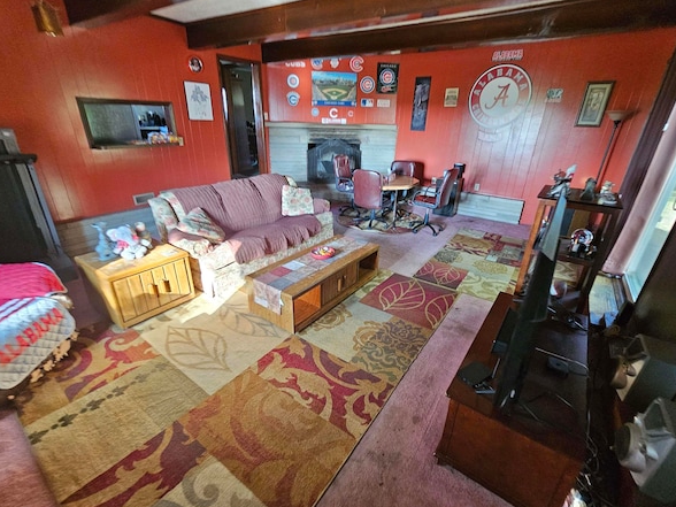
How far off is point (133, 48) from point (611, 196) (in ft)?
16.0

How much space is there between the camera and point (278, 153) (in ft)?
17.4

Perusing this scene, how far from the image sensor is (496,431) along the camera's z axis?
1.23 metres

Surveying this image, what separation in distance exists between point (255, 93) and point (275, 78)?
41 cm

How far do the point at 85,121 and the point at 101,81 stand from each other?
47 cm

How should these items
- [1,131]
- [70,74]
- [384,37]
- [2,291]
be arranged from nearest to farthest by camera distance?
1. [2,291]
2. [1,131]
3. [70,74]
4. [384,37]

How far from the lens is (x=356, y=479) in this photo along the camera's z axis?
139cm

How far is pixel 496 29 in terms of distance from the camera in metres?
3.08

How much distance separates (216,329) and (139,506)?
114 centimetres

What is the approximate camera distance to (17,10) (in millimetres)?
2569

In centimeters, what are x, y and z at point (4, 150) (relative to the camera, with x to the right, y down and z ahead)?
(-288, -90, 255)

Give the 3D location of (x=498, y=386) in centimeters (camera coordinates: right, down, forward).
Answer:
(63, 52, 119)

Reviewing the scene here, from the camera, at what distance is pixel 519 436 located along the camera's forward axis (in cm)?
117

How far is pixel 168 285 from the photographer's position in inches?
97.0

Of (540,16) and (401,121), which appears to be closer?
(540,16)

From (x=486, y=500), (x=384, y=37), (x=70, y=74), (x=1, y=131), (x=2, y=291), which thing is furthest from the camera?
(x=384, y=37)

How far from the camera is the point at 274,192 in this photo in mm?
3464

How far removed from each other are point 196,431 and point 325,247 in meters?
1.64

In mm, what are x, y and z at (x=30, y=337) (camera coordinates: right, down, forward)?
(-1777, 483, 1730)

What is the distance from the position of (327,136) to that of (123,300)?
434 centimetres

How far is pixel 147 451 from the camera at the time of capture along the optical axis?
1.48m

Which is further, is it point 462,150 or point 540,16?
point 462,150
